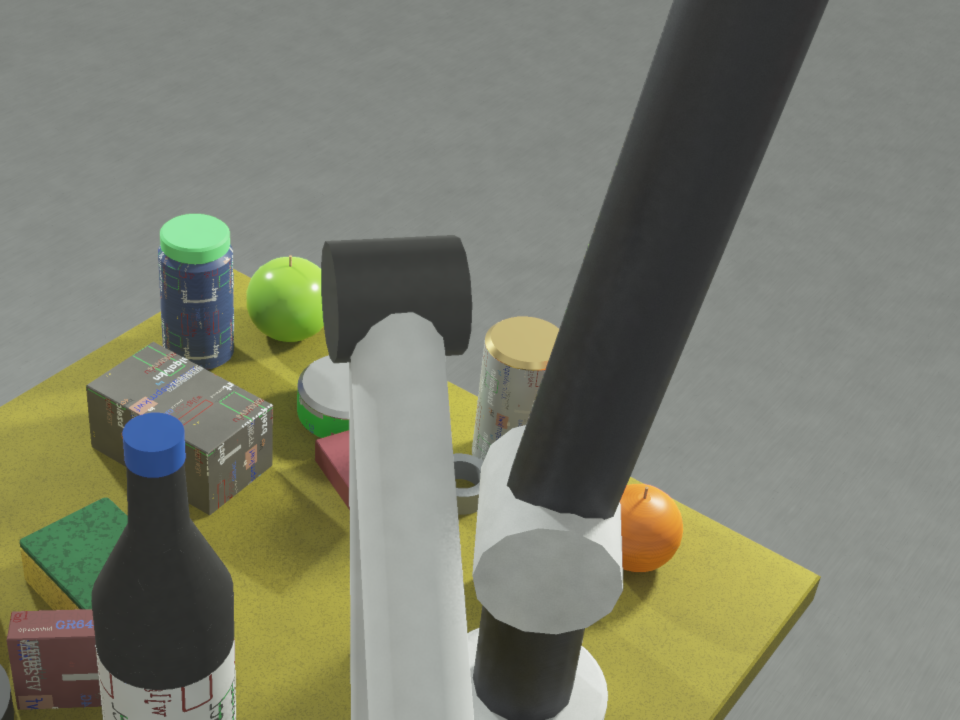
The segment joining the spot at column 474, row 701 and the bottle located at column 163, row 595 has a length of 10.5 inches.
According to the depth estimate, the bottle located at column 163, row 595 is 29.9 inches from the camera.
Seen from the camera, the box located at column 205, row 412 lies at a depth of 43.4 inches.
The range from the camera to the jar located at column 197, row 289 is 46.6 inches.
